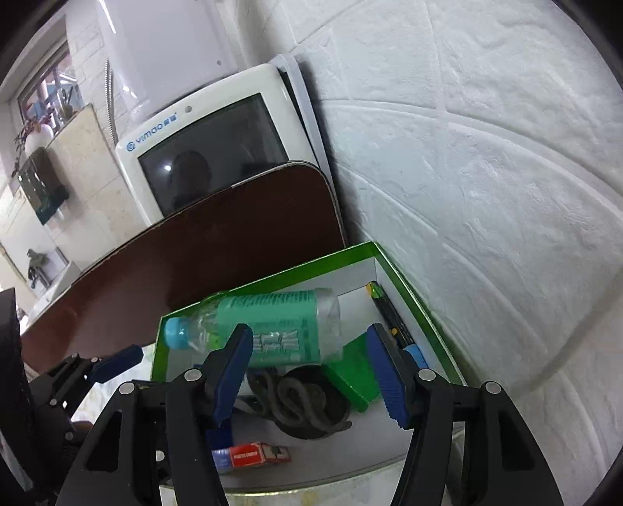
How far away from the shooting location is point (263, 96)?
21.2 centimetres

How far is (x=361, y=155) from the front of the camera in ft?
0.635

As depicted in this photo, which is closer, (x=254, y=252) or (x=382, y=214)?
(x=382, y=214)

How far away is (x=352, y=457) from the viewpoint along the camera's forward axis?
0.160m

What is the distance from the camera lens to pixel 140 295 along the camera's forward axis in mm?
244

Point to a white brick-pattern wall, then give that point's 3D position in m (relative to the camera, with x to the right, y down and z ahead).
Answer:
(486,194), at (0.079, -0.032, 0.083)

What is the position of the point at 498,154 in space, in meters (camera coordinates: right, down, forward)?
(0.075, -0.045, 0.066)

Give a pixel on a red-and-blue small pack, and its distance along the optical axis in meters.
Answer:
(249, 455), 0.133 meters

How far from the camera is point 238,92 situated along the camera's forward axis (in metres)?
0.204

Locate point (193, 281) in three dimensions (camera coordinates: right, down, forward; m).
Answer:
(-0.135, 0.018, 0.256)

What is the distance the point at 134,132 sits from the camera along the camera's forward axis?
191 millimetres

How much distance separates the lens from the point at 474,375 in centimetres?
13.6

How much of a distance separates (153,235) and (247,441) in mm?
234

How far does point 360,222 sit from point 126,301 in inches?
12.38

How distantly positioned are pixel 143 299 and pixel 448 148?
33.4 centimetres

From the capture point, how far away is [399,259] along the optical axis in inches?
8.34

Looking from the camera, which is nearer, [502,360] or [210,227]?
[502,360]

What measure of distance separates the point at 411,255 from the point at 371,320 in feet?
0.340

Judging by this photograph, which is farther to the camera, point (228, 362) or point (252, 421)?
point (252, 421)
